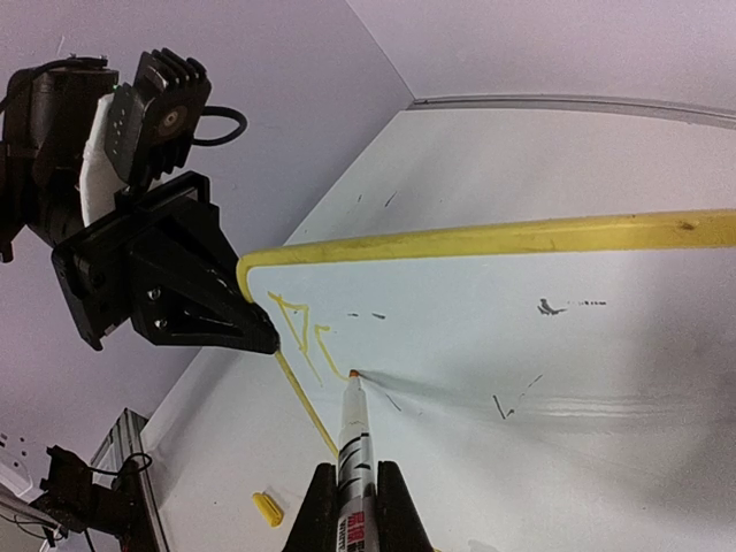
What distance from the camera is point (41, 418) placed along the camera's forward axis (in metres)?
0.472

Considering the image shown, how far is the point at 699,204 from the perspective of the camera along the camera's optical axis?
0.787ft

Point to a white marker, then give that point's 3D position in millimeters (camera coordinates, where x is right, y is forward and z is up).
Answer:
[353,443], at (-2, 103, -46)

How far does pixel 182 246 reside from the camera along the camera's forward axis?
7.28 inches

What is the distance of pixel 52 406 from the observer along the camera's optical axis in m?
0.480

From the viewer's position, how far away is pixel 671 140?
0.287 meters

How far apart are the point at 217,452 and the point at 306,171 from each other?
1.436 ft

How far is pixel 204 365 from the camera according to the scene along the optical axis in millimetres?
546

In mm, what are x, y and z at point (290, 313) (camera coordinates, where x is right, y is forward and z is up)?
(-28, 157, -15)

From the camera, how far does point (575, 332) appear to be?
83 millimetres

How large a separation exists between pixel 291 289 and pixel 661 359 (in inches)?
4.82

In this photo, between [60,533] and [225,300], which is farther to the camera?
[60,533]

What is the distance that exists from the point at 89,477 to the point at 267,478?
0.251 m

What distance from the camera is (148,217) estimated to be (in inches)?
6.84

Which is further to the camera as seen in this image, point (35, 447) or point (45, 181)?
point (35, 447)

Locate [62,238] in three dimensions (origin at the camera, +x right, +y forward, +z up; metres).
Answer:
(-0.174, 0.186, 0.023)

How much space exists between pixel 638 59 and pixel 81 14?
0.697 m

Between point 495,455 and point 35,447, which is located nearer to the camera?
point 495,455
